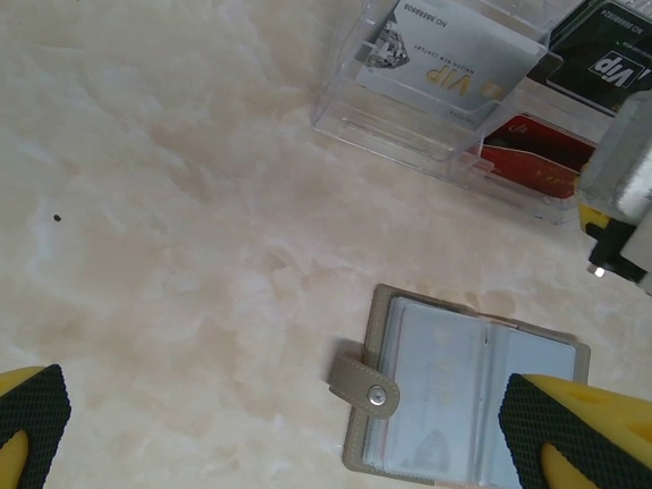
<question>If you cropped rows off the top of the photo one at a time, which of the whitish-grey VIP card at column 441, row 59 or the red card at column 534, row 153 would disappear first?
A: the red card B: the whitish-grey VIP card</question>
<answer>B</answer>
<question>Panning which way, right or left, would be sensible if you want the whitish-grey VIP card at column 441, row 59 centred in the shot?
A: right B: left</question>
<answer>A</answer>
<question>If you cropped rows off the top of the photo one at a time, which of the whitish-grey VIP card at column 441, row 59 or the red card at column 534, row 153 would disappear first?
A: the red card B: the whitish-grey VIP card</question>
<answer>B</answer>
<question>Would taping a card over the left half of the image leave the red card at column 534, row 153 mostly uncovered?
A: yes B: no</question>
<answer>A</answer>
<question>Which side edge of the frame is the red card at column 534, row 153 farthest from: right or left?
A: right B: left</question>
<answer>B</answer>
